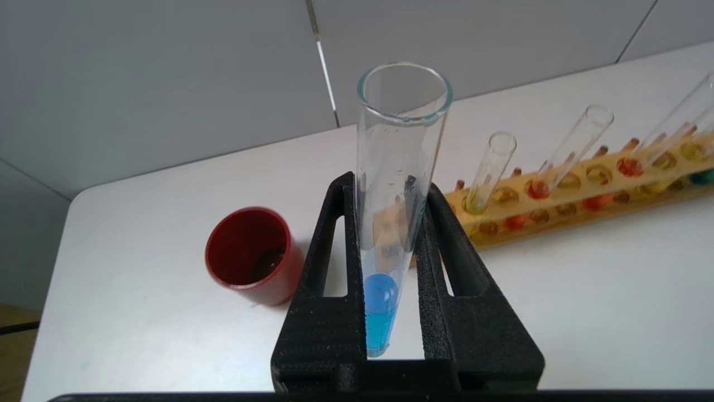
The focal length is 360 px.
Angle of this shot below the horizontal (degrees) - 60 deg
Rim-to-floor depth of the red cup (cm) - 9cm
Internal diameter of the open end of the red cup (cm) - 8cm
